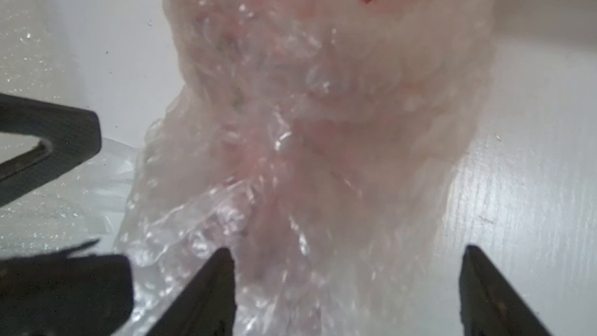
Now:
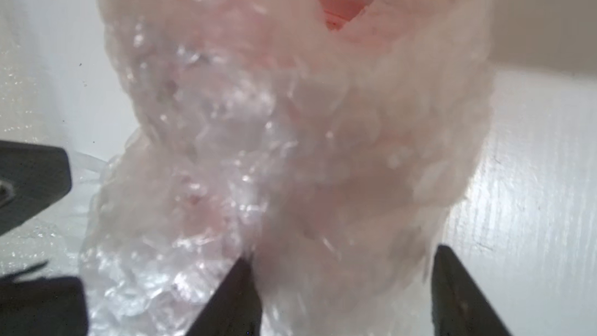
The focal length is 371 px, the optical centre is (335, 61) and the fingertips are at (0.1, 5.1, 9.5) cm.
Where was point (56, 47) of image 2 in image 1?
[85, 35]
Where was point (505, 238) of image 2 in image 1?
[504, 211]
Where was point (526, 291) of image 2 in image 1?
[525, 261]
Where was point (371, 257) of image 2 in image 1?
[385, 197]
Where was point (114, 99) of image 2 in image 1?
[138, 84]
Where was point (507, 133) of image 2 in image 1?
[507, 111]
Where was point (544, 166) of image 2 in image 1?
[540, 142]
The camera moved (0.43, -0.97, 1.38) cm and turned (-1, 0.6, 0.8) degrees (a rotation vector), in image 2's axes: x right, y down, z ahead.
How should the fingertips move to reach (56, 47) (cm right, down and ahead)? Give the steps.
In image 1: (85, 35)
Lens distortion: small
With the camera's turn undone = (85, 35) rotated by (1, -0.6, -0.8) degrees = (79, 32)
Parallax in x = 79 - 56 = 23 px
Pixels from centre = 79 - 335 = -256 px
Depth = (focal length · move right - pixels from centre · move ahead) / parallax = (371 · 0.43 - (-256) · 1.38) / 23 = (159.53 - (-353.28)) / 23 = 512.81 / 23 = 22.3 cm
Right of the camera = (x - centre x) · depth / focal length = (56 - 335) · 22.3 / 371 = -16.8 cm
Down from the camera = (y - centre y) · depth / focal length = (47 - 61) · 22.3 / 371 = -0.8 cm
From the fingertips = (right, down, depth) - fingertips = (-16.8, -0.8, 22.3) - (0.1, 5.1, 9.5) = (-16.9, -5.9, 12.8) cm
Between the fingers? no
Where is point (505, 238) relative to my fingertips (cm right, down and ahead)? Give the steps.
In image 1: (504, 211)
Lens distortion: small
With the camera's turn undone = (504, 211) rotated by (1, -0.6, -0.8) degrees = (500, 201)
Parallax in y = 201 - 238 = -37 px
Pixels from centre = 201 - 61 = 140 px
Depth = (focal length · move down - pixels from centre · move ahead) / parallax = (371 · (-0.97) - 140 · 1.38) / (-37) = (-359.87 - 193.2) / (-37) = -553.07 / (-37) = 14.9 cm
Right of the camera ≈ 6.8 cm
Down from the camera ≈ 6.6 cm
From the fingertips = (right, down, depth) - fingertips = (6.8, 6.6, 14.9) - (0.1, 5.1, 9.5) = (6.7, 1.5, 5.4) cm
Between the fingers? no
